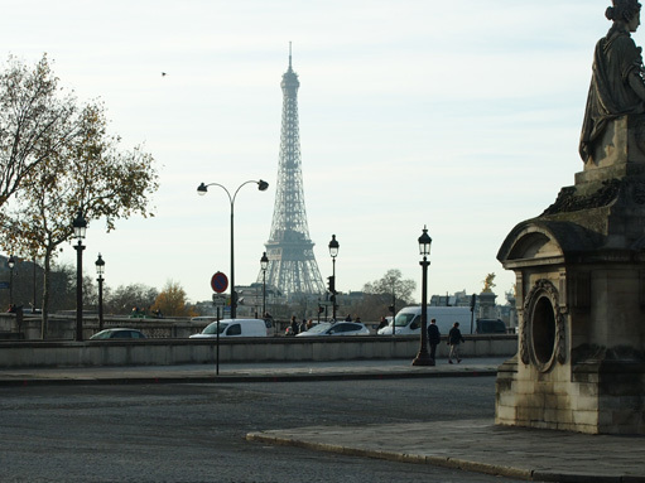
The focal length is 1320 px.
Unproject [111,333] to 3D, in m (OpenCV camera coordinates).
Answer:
(-8.01, 3.50, 50.39)

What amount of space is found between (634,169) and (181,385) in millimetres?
17380

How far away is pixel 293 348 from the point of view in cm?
4603

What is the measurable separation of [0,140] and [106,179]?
7.64 m

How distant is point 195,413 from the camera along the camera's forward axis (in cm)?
2441

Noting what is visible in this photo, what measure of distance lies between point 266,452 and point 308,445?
2.71ft

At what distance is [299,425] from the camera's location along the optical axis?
22.2 metres

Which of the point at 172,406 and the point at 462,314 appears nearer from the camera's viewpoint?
the point at 172,406

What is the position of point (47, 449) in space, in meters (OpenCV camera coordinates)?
(-3.46, 2.62, 16.70)

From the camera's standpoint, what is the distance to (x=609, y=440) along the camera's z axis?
56.3ft

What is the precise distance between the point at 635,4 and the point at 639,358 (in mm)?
5496

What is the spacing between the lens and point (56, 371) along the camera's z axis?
38165mm

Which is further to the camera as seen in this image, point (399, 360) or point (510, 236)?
point (399, 360)

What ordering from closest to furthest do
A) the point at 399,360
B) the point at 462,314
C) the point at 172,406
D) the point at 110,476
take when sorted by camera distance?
the point at 110,476 → the point at 172,406 → the point at 399,360 → the point at 462,314

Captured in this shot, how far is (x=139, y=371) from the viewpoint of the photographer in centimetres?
3849

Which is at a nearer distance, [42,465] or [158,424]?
[42,465]

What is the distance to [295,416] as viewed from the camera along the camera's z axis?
23921 mm

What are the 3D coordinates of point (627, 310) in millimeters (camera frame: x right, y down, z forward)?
(4270, 971, 18401)

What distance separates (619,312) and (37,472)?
28.0ft

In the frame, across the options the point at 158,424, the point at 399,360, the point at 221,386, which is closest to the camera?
the point at 158,424

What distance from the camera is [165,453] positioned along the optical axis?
1647 centimetres

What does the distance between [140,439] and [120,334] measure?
32.1 metres

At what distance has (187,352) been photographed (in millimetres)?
43444
